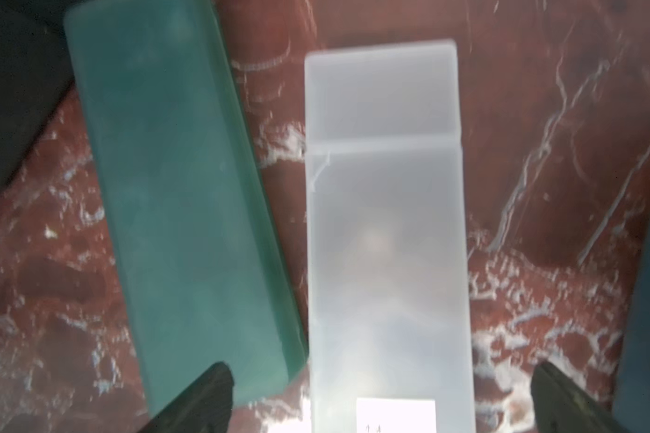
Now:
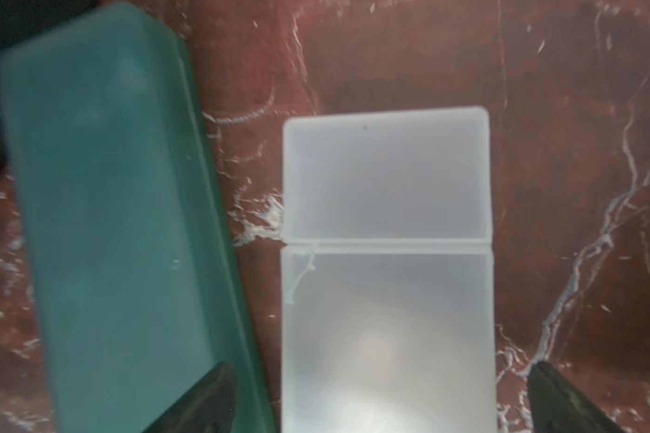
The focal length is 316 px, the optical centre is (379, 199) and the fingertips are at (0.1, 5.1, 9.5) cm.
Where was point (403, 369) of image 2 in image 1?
[394, 246]
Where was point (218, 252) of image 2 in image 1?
[251, 166]
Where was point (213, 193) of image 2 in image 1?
[244, 122]
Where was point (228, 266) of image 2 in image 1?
[258, 178]
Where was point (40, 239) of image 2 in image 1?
[105, 153]
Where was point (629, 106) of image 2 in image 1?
[560, 49]
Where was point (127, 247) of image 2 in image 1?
[181, 156]
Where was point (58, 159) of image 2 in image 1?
[121, 90]
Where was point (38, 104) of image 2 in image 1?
[102, 48]
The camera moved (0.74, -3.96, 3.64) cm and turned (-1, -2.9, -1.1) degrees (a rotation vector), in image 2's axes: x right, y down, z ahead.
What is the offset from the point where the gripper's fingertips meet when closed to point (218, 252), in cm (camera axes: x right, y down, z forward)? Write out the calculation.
Match in image 1: (251, 166)
Lens distortion: small
With the camera's turn undone = (251, 166) rotated by (1, 2.9, 1.1) degrees = (270, 159)
Parallax in y = 159 - 252 = -93 px
Pixels from centre = 159 - 199 = -40 px
Depth = (focal length * move down - pixels from centre * move ahead) / parallax = (316 * (-3.96) - (-40) * 3.64) / (-93) = (-1251.36 - (-145.6)) / (-93) = -1105.76 / (-93) = 11.9 cm
Right of the camera = (x - centre x) * depth / focal length = (218 - 379) * 11.9 / 316 = -6.1 cm
Down from the camera = (y - centre y) * depth / focal length = (252 - 199) * 11.9 / 316 = 2.0 cm
Offset = (right, down, depth) - fingertips = (-6.1, 2.0, 11.9) - (0.1, 5.1, 9.5) = (-6.2, -3.1, 2.4) cm
Between the fingers? no
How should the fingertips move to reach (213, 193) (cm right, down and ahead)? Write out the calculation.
Match in image 1: (244, 122)
Lens distortion: small, but non-square pixels can throw off triangulation
Depth by eye ≈ 13.2 cm
Right of the camera = (x - centre x) * depth / focal length = (213 - 379) * 13.2 / 316 = -6.9 cm
Down from the camera = (y - centre y) * depth / focal length = (193 - 199) * 13.2 / 316 = -0.3 cm
Offset = (right, down, depth) - fingertips = (-6.9, -0.3, 13.2) - (0.1, 5.1, 9.5) = (-7.0, -5.4, 3.7) cm
Between the fingers? no
